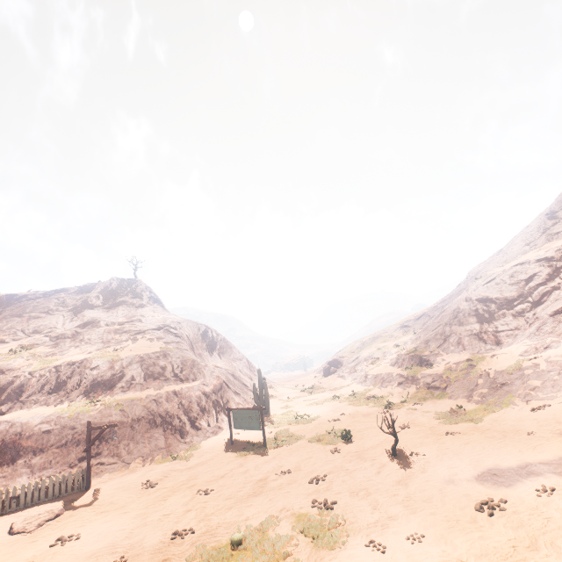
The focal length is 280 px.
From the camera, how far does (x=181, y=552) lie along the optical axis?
794 centimetres

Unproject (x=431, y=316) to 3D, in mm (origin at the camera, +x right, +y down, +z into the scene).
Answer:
(23883, 5640, 44562)

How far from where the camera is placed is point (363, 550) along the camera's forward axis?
273 inches

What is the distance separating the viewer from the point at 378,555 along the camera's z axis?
6.68m

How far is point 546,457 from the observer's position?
30.3 ft

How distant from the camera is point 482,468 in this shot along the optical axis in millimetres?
9758

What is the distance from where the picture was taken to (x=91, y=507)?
11469 mm

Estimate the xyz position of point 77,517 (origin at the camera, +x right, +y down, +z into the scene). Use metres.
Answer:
(-7.87, 9.17, 10.88)

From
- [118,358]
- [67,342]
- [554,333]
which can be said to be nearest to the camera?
[554,333]

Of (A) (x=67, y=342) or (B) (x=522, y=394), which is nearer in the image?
(B) (x=522, y=394)

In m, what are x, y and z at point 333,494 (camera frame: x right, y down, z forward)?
(1.83, 7.50, 9.85)

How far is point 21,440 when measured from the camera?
1550 cm

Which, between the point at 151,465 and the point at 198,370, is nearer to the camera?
the point at 151,465

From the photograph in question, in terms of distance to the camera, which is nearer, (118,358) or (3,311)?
(118,358)

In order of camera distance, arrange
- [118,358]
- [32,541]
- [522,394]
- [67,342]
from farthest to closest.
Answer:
[67,342] → [118,358] → [522,394] → [32,541]

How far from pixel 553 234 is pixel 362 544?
40.5 meters

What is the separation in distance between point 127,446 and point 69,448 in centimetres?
291

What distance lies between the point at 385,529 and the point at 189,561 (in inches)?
209

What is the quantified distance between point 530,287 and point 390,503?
24.5 m

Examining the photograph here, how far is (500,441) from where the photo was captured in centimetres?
1146

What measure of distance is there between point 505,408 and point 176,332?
106 ft

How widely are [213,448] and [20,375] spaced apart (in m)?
16.7

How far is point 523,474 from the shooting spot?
8.74 m
